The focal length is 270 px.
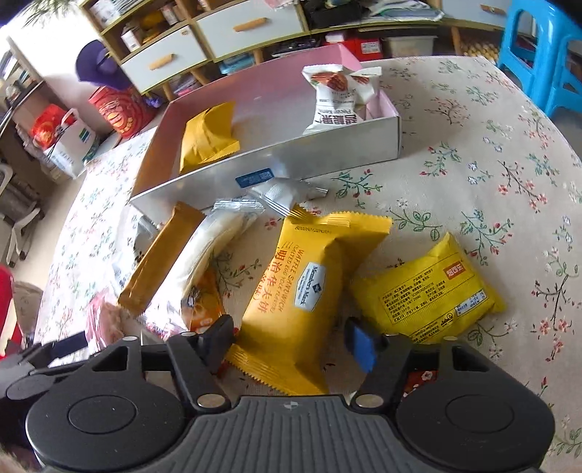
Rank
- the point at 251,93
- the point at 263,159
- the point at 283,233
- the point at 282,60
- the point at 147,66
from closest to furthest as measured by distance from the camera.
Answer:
the point at 283,233 → the point at 263,159 → the point at 282,60 → the point at 251,93 → the point at 147,66

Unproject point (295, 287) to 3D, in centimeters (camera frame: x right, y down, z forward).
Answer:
(0.1, 1.4, 12.6)

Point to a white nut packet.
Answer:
(337, 98)

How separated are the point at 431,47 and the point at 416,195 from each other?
1109mm

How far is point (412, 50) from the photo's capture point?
0.782 metres

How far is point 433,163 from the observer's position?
0.202 meters

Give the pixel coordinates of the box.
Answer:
[276,164]

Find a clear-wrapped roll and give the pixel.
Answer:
[208,251]

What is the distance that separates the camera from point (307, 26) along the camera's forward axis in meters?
0.724

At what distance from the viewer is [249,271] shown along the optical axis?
0.665 feet

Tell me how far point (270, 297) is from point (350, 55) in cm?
28.9

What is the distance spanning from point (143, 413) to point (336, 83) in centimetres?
24.3

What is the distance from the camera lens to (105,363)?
0.066 m

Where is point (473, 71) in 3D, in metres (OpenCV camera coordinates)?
(0.261, -0.268, 0.252)

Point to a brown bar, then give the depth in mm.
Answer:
(161,258), 202 mm

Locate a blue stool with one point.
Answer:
(542, 51)

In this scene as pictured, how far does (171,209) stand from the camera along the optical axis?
0.244m

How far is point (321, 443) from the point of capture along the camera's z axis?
4.4 cm

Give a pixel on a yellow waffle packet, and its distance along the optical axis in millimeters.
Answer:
[298, 302], 123 millimeters

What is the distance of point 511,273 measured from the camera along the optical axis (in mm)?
144

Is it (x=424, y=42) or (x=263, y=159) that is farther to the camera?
(x=424, y=42)

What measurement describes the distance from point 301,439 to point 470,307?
13.2 cm

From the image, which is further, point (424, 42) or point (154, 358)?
point (424, 42)
